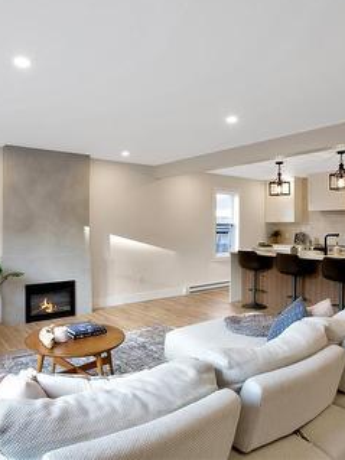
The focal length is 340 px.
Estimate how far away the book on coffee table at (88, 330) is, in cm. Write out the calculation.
Endpoints: (67, 333), (105, 326)
True span ≈ 32.4 cm
Span in pixels = √((105 − 67)² + (333 − 326)²) = 39 px
Distance from the camera = focal length × true span ÷ span in pixels = 340 × 32.4 ÷ 39 = 282.5 cm
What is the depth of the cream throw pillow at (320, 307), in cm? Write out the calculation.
Endpoints: (307, 308), (334, 308)
True span ≈ 19.3 cm
Span in pixels = 334 − 307 = 27 px
Distance from the camera = focal length × true span ÷ span in pixels = 340 × 19.3 ÷ 27 = 243.0 cm
